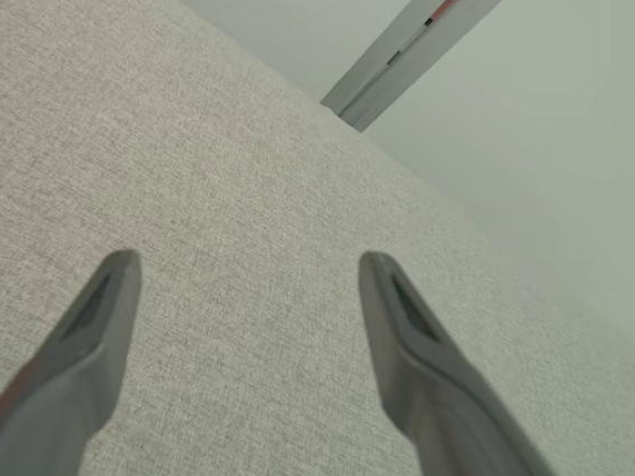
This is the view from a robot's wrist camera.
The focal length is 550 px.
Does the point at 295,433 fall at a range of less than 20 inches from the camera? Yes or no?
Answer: yes
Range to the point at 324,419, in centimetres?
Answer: around 21.8 centimetres
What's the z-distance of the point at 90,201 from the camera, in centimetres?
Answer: around 20.0 centimetres
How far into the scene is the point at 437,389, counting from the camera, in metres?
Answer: around 0.078 metres
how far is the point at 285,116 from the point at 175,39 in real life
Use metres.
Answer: around 0.084 metres
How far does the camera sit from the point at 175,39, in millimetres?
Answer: around 319 millimetres
